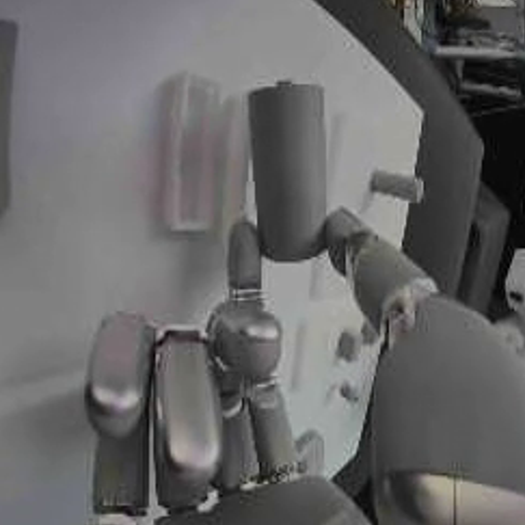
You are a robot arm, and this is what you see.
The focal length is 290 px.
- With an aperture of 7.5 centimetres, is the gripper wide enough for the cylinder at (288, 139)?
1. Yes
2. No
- 1
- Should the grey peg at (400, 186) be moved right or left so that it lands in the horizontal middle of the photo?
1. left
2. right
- 1
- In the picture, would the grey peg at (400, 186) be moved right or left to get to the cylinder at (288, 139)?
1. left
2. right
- 1
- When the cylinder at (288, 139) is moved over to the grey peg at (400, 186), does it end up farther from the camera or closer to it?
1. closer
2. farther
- 2
